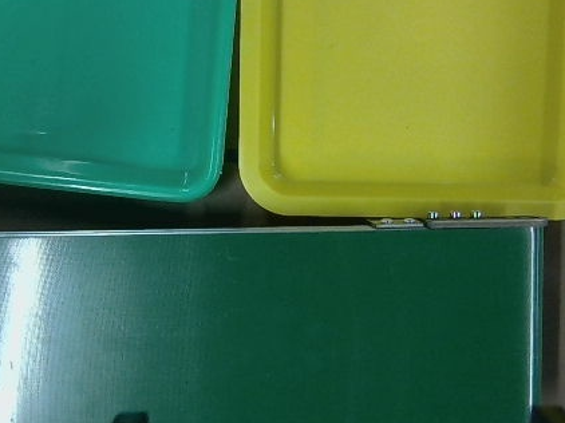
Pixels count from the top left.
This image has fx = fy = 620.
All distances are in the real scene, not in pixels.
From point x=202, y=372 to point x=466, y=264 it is 18.8 cm.
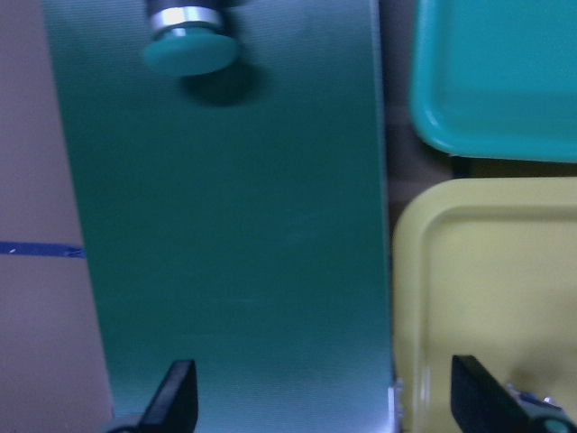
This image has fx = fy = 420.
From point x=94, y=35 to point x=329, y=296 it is 15.9 cm.
